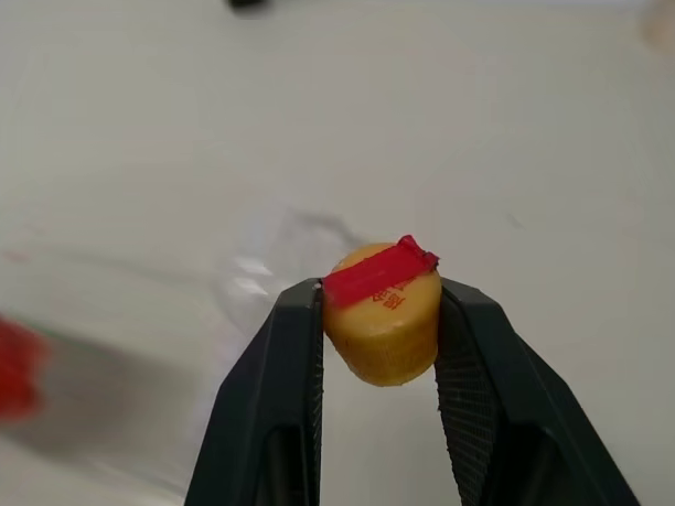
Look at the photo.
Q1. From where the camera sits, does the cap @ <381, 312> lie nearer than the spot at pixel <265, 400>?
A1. No

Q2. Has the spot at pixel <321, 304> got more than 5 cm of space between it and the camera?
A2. Yes

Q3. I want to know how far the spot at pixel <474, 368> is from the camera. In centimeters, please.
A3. 6.8 cm.

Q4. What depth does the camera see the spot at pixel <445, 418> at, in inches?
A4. 3.3 in from the camera.

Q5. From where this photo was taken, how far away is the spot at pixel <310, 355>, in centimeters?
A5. The camera is 6.7 cm from the spot at pixel <310, 355>.

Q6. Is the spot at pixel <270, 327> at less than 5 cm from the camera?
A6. No

